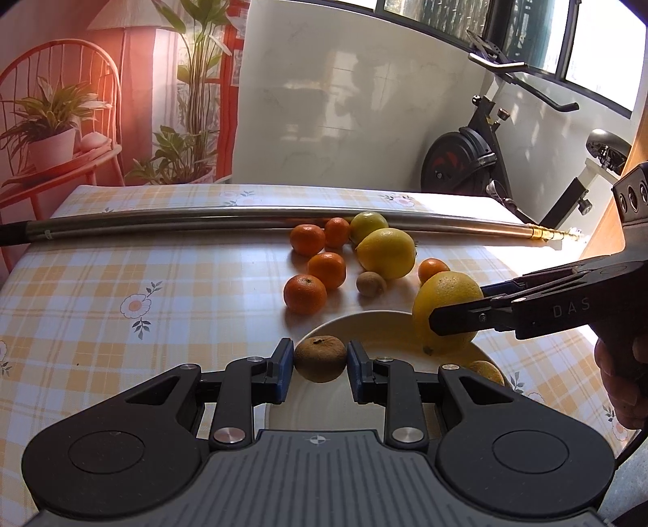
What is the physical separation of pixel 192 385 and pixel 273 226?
0.293 meters

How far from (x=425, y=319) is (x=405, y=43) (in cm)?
149.0

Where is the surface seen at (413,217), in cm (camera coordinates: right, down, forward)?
(13.4, -7.8, 40.7)

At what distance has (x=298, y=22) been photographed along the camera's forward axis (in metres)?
0.967

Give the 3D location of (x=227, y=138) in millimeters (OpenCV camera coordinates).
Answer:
(-347, -516, 1041)

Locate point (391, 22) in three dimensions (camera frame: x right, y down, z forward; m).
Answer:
(0.339, -1.174, 1.020)

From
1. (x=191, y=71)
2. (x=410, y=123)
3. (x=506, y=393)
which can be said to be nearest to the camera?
(x=506, y=393)

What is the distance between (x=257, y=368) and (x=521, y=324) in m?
0.123

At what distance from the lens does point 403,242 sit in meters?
0.302

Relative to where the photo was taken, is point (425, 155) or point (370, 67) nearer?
point (370, 67)

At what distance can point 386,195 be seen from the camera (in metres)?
0.526

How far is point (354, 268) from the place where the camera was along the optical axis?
1.100 ft

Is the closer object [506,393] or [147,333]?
[506,393]

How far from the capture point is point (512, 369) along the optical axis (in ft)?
0.820

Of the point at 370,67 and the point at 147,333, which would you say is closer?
the point at 147,333

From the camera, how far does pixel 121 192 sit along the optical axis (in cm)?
39.9

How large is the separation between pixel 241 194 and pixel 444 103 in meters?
1.430

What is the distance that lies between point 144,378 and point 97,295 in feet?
0.370

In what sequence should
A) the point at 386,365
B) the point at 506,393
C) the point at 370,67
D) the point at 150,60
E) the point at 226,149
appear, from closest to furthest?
the point at 506,393, the point at 386,365, the point at 150,60, the point at 226,149, the point at 370,67

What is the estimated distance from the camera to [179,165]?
908mm

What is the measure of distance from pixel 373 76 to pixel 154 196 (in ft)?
4.107

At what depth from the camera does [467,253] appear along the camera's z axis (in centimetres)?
40.6

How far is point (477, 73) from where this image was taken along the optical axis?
121.6cm
